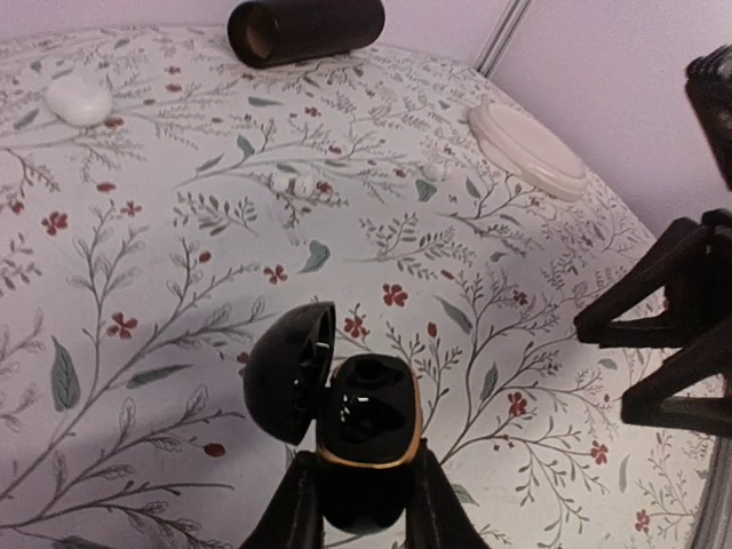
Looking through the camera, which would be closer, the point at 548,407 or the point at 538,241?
the point at 548,407

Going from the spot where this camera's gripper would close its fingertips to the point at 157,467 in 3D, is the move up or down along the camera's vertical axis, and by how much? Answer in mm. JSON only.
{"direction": "down", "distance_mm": 23}

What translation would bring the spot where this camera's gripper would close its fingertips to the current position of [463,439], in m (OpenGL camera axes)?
(0.050, -0.032, -0.082)

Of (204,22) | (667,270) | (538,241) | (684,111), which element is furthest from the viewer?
(684,111)

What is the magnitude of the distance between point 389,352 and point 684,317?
6.05 inches

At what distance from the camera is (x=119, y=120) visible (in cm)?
23.4

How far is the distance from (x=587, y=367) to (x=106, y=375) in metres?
0.291

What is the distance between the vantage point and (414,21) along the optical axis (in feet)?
1.858

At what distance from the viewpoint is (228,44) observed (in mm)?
380

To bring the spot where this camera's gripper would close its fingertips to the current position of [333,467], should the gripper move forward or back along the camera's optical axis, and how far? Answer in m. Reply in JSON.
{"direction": "back", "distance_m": 0.023}

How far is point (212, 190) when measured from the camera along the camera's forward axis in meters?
0.224

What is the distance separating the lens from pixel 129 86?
267 millimetres

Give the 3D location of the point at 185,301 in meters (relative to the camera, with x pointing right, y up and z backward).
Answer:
(-0.084, -0.015, -0.171)

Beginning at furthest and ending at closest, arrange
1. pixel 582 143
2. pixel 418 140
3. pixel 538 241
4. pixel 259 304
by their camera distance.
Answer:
1. pixel 582 143
2. pixel 418 140
3. pixel 538 241
4. pixel 259 304

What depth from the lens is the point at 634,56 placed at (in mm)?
490

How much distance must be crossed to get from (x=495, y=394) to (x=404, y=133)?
0.264 metres

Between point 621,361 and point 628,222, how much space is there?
0.324m

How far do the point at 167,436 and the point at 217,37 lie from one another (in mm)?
437

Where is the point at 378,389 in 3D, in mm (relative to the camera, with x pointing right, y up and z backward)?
(4, -29, -90)

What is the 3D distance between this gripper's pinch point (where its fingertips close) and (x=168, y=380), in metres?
0.096

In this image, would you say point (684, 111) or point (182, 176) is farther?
point (684, 111)

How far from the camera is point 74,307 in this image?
0.145m

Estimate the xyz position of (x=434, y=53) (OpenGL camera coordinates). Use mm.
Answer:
(134, 407, -651)

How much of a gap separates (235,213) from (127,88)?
177 millimetres

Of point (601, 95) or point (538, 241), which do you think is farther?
point (601, 95)

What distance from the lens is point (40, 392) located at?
4.56 inches

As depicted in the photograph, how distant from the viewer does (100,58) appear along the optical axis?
0.280 meters
